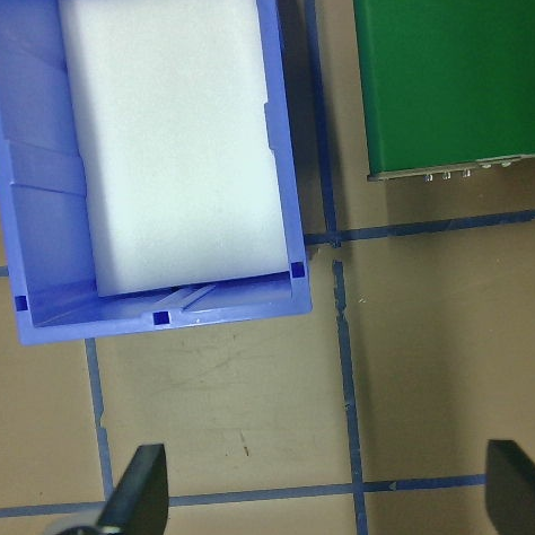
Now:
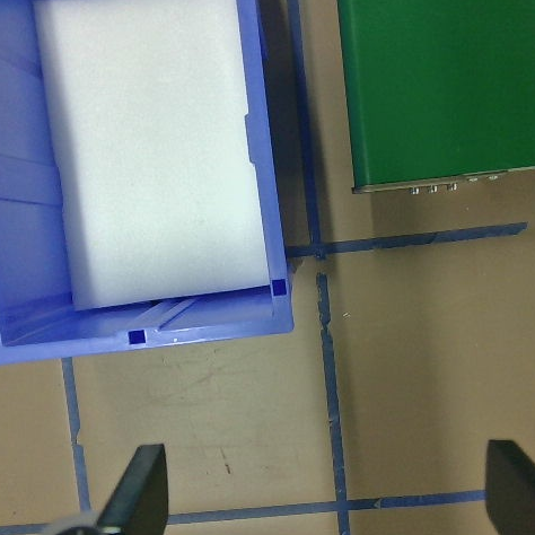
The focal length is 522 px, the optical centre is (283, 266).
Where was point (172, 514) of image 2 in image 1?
[192, 495]
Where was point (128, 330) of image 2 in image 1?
[152, 311]
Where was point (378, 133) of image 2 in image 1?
[393, 121]
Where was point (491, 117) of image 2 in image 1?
[504, 105]
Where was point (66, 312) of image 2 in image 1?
[90, 297]
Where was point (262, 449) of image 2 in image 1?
[280, 432]
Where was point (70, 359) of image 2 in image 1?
[94, 343]
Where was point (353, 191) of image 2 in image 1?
[369, 178]
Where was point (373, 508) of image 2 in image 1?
[388, 490]
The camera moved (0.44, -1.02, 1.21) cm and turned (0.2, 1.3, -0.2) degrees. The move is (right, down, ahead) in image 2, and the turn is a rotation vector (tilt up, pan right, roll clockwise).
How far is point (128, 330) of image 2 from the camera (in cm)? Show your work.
In image 1: (152, 311)
Lens distortion: small
Without the rotation = (152, 311) rotated by (-0.2, -1.3, 0.2) degrees = (139, 313)
Shift in y = 313 - 330 = -17 px
Pixels from centre = 313 - 266 = 47 px
Depth = (focal length · move down - pixels from centre · move ahead) / shift = (522 · (-1.02) - 47 · 1.21) / (-17) = (-532.44 - 56.87) / (-17) = -589.31 / (-17) = 34.7 cm
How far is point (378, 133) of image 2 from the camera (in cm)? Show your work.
In image 1: (393, 121)
Lens distortion: small
Without the rotation = (393, 121) rotated by (-0.2, -1.3, 0.2) degrees = (381, 124)
Shift in y = 124 - 133 = -9 px, too small to triangulate
Estimated depth ≈ 38.8 cm
